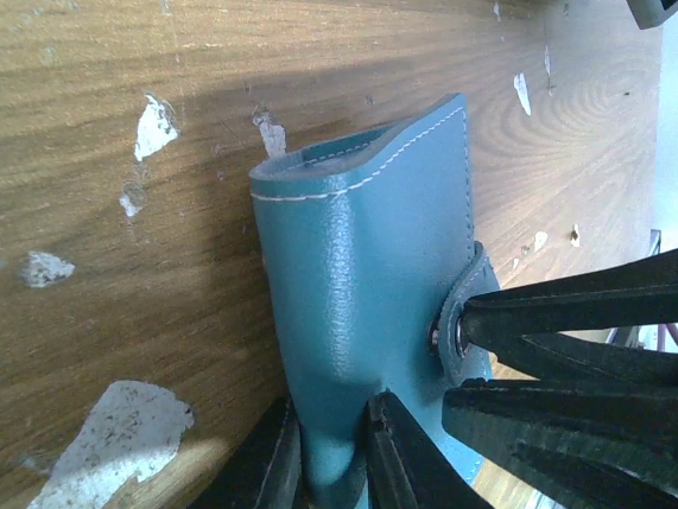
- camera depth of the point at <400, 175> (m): 0.08
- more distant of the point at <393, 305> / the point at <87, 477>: point at <393, 305>
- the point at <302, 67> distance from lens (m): 0.09
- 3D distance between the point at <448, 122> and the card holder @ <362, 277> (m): 0.04
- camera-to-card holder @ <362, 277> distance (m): 0.08
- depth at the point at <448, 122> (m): 0.10
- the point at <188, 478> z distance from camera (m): 0.08
